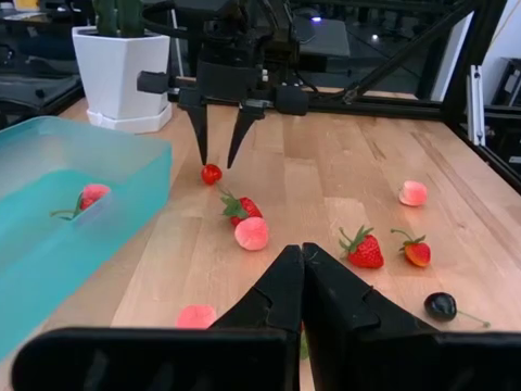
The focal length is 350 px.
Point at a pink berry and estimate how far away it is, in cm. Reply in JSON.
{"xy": [252, 228], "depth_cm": 34.3}
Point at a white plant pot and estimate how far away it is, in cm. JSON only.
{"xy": [129, 110], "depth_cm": 53.1}
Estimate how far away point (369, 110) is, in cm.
70.1
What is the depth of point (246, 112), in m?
0.392
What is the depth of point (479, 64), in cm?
63.9
